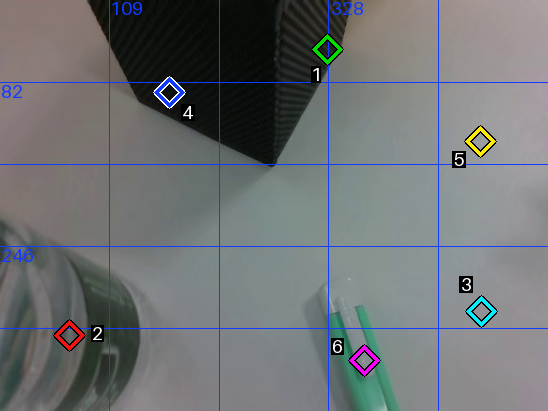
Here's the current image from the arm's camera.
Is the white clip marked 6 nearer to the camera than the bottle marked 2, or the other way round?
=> the bottle
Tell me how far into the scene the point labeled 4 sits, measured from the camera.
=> Looks like 208 mm.
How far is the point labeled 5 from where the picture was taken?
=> The point labeled 5 sits about 229 mm away.
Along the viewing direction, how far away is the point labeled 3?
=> 208 mm from the camera.
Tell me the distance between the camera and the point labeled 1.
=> 217 mm or so.
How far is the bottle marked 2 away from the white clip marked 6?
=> I get 113 mm.
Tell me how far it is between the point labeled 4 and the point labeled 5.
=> Around 135 mm.
